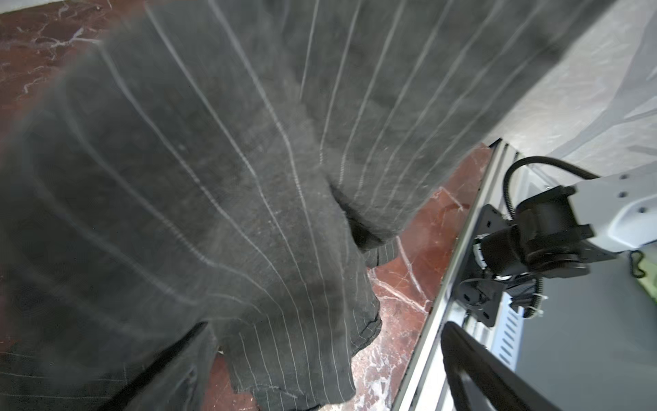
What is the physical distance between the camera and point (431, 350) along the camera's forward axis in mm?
303

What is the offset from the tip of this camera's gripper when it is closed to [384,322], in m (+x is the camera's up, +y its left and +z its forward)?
(-0.090, -0.074, 0.203)

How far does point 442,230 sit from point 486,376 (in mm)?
352

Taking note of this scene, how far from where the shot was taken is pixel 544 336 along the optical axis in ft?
1.180

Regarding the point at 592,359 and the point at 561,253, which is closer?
the point at 561,253

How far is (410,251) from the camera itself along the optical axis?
35.2cm

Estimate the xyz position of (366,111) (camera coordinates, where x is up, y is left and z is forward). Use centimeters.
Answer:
(2.8, -1.2, 7.3)

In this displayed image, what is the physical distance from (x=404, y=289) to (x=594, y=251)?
0.201 m

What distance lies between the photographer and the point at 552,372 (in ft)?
1.108

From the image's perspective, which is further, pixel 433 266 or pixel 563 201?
pixel 433 266

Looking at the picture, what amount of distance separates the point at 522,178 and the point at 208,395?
65.2cm

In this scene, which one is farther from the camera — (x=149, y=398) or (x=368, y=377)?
(x=368, y=377)

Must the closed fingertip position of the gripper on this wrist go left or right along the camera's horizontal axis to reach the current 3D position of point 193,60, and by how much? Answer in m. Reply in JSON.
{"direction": "left", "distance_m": 0.028}

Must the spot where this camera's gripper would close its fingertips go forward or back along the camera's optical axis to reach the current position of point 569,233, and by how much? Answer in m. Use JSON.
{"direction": "forward", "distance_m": 0.147}

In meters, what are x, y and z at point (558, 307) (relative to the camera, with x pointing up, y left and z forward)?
(-0.163, -0.393, 0.392)

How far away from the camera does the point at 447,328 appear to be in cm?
8.9

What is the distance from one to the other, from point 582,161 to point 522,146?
0.111m

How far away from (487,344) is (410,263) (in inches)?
5.72

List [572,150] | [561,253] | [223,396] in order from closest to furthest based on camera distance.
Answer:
[223,396] → [561,253] → [572,150]

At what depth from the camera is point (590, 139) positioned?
1.544 feet

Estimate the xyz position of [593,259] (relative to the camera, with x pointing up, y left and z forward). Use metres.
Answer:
(-0.054, -0.285, 0.247)

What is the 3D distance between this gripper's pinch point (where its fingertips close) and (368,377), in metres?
0.224

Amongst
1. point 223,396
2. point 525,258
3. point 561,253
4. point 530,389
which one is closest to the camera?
point 530,389

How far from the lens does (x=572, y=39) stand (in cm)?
5.2

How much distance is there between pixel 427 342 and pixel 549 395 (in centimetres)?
19.7

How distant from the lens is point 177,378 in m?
0.073

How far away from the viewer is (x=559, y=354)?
0.354 metres
